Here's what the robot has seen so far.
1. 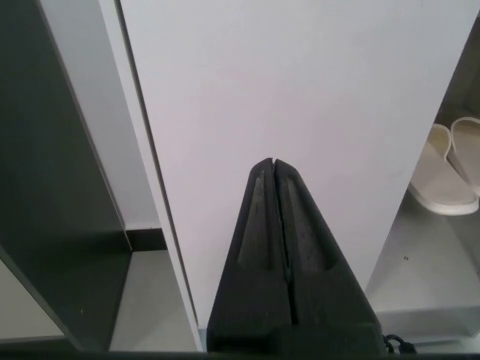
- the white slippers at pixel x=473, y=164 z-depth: 40.3 centimeters
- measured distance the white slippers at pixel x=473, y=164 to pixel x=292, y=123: 28.2 centimeters
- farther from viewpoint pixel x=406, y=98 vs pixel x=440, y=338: pixel x=440, y=338
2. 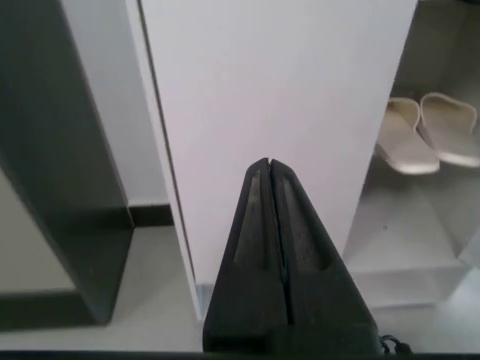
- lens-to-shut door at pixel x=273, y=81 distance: 32.4 centimeters
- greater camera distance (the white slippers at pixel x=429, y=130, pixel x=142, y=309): pixel x=142, y=309
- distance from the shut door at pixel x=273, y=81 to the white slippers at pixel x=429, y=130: 27.8 centimeters
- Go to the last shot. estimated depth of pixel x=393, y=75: 32.6 centimeters
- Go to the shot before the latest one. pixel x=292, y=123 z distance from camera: 26.7 centimeters
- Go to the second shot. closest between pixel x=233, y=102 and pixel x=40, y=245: pixel x=233, y=102
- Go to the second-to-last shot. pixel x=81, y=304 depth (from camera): 51.6 centimeters
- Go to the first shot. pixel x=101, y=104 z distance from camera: 53.2 centimeters
